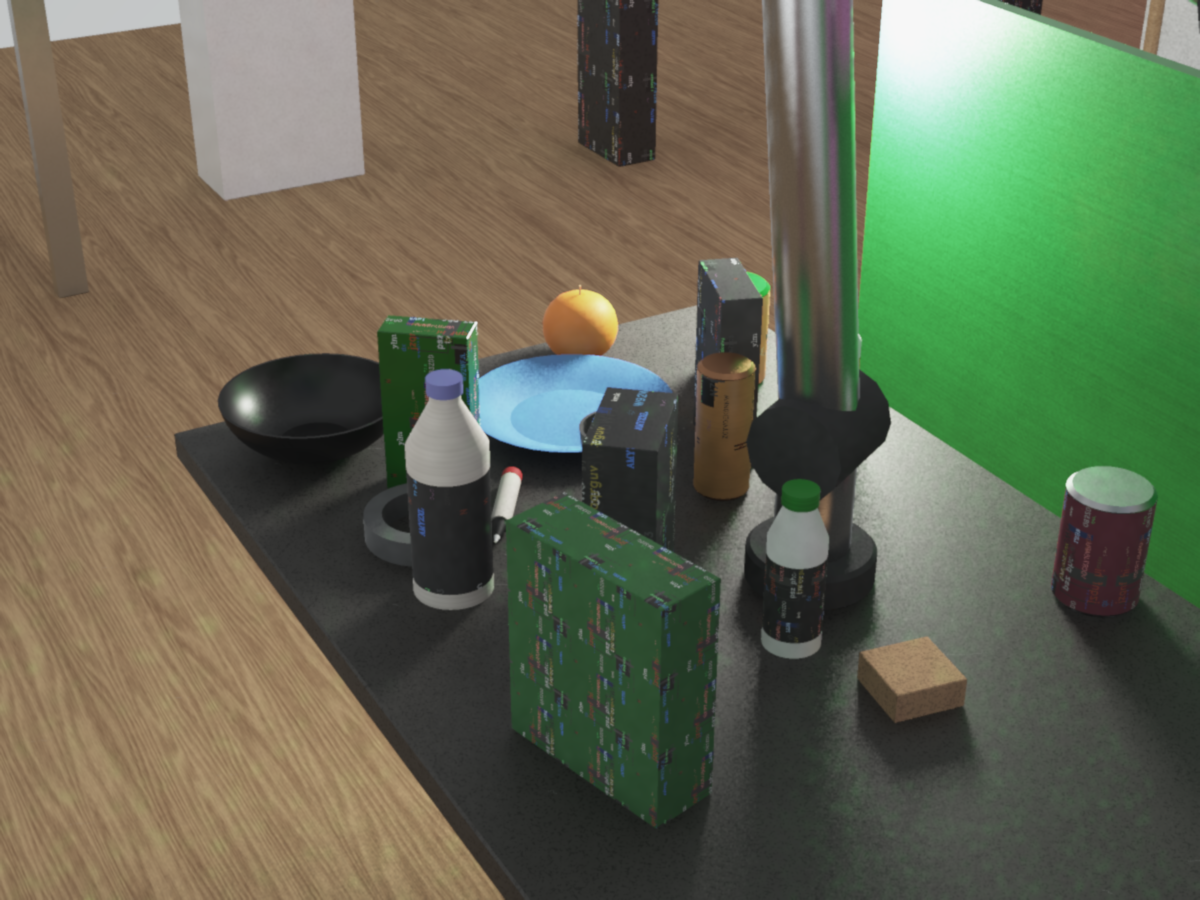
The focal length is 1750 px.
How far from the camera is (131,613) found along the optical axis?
112.38 inches

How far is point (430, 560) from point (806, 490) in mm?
325

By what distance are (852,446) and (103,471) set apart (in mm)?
2156

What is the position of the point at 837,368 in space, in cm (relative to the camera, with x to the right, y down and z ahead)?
(19.1, -6.6, 140.7)

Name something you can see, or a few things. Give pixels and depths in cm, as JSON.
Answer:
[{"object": "bottle", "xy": [795, 574], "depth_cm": 139.1}, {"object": "marker", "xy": [505, 500], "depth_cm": 161.3}]

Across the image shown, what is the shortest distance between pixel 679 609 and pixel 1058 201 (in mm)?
865

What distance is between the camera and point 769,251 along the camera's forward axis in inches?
164.65

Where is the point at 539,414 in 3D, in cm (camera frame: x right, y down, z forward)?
(-6.2, -3.6, 179.1)

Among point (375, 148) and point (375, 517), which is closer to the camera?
point (375, 517)

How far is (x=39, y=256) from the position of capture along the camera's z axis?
4.147 m

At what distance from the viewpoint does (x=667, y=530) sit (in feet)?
4.910

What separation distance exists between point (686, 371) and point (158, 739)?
113.2 cm

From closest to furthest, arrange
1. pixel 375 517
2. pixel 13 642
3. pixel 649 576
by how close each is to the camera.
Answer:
pixel 649 576 → pixel 375 517 → pixel 13 642

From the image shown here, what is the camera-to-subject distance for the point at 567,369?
1857 millimetres

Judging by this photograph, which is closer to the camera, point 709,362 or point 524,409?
point 709,362

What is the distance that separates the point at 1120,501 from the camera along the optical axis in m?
1.436

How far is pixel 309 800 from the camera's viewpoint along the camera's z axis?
8.052ft

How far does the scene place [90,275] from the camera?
13.288 ft
